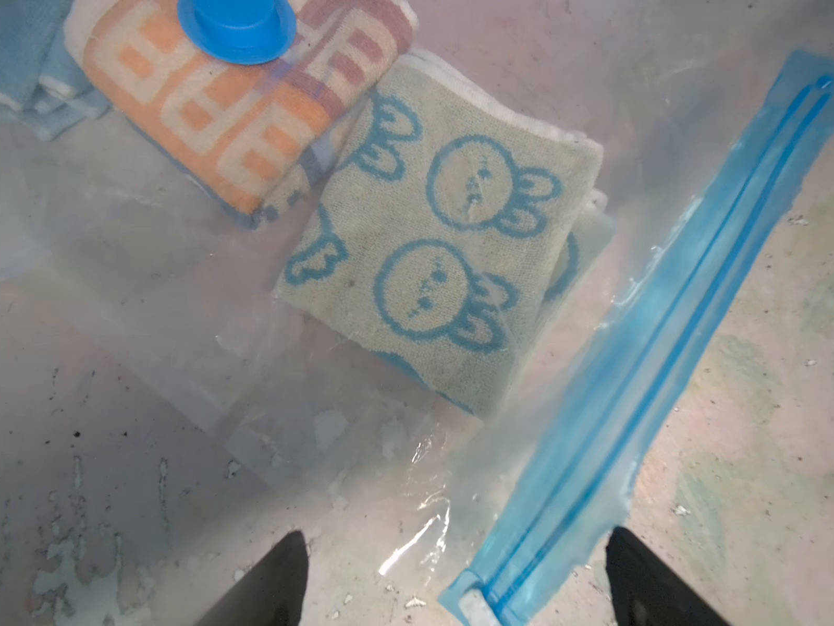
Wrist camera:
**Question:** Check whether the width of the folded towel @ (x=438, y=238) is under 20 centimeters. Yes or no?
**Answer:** yes

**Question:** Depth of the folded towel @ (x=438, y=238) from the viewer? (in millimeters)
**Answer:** 186 millimeters

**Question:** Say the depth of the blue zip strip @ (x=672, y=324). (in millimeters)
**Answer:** 197 millimeters

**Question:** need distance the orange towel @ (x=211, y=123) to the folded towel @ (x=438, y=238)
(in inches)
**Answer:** 5.0 inches

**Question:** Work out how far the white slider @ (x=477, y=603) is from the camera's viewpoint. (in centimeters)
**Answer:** 18.2 centimeters

